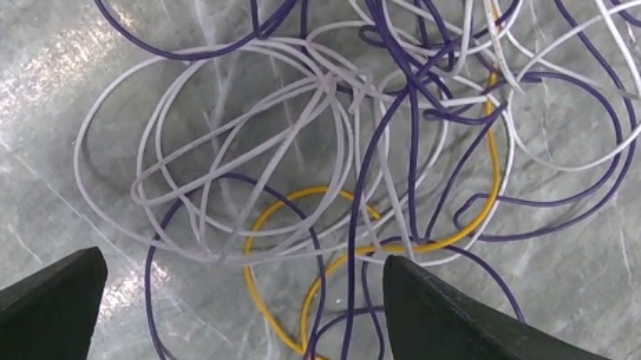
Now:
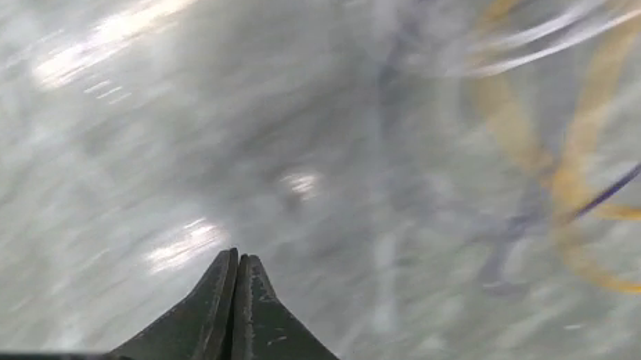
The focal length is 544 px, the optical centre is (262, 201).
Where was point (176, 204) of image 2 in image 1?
hidden
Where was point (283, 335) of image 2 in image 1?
on the gripper
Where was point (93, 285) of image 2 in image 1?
out of view
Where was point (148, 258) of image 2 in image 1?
hidden
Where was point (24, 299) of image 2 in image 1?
out of view
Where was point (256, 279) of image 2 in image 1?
on the gripper
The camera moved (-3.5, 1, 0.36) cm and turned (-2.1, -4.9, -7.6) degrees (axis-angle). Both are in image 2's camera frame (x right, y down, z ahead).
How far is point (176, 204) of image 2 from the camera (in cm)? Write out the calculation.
In image 1: hidden, so can't triangulate
Depth ≈ 20.6 cm
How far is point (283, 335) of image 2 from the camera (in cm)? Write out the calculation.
In image 1: it moves with the camera, so can't triangulate
Depth ≈ 8.8 cm
